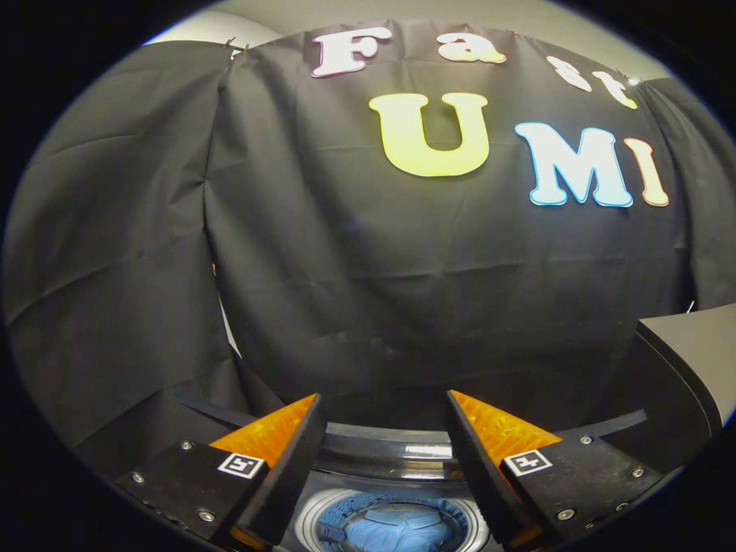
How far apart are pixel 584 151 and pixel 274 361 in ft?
3.87

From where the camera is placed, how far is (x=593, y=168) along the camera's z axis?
0.50 metres

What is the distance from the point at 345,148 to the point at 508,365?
85.8 cm

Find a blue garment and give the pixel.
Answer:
(395, 533)

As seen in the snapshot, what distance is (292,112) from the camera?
593mm

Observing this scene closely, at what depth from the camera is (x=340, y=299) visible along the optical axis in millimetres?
690

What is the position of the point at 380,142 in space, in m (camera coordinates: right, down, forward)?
(0.024, -0.407, 0.622)

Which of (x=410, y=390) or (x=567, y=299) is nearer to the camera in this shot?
(x=567, y=299)

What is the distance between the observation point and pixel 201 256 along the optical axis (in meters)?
0.56

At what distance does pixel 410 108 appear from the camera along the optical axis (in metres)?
0.59

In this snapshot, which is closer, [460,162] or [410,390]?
[460,162]

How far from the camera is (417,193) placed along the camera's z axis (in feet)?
2.09

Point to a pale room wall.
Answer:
(350, 6)

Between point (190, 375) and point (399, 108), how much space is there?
957 mm

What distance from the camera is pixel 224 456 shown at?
63 millimetres

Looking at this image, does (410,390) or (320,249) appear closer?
(320,249)

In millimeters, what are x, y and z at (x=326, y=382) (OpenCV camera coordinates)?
(-130, 362, 728)

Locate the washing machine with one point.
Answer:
(383, 443)

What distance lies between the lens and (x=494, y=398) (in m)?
0.72

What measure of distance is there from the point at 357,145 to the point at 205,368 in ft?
2.49
